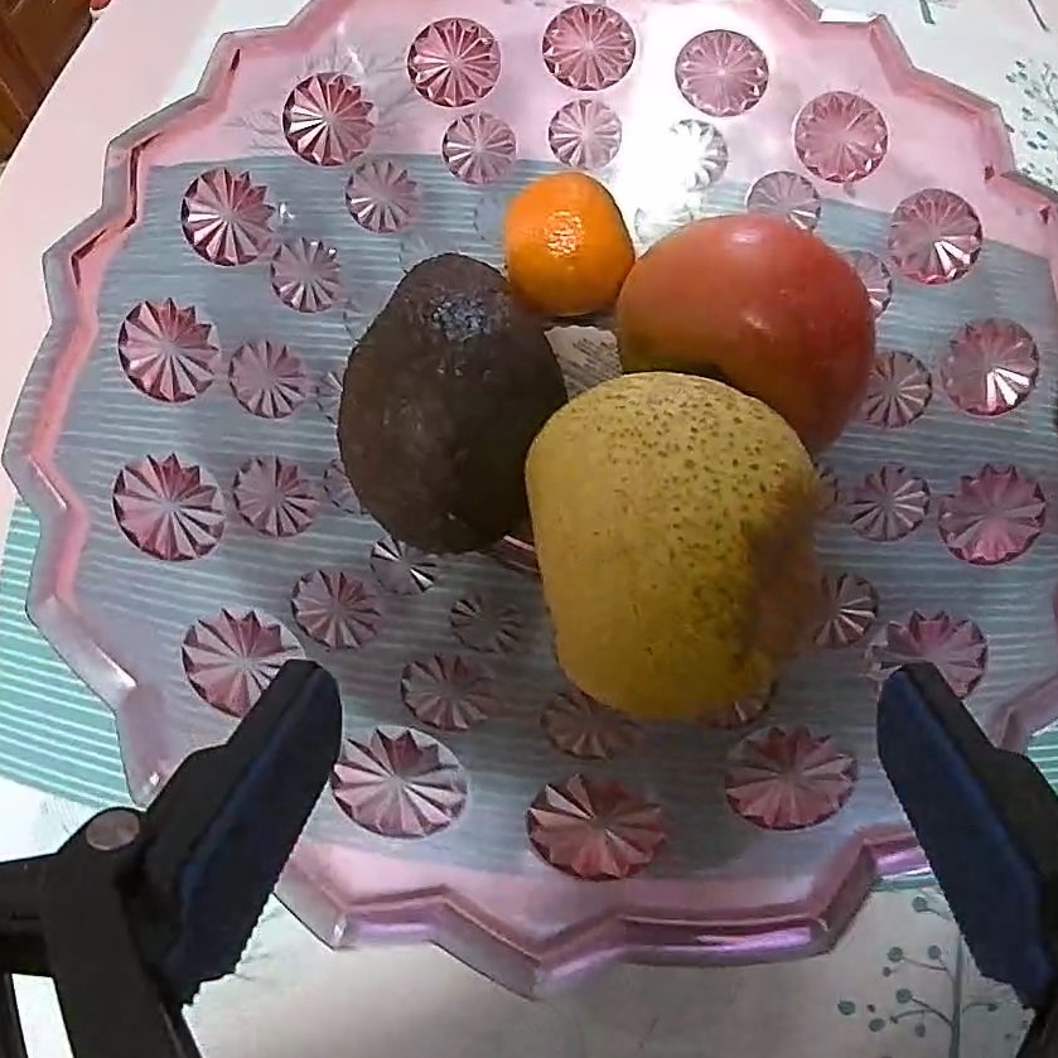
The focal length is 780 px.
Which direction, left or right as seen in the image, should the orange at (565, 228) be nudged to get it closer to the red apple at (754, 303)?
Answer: right
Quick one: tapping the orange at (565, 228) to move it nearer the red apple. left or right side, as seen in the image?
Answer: left
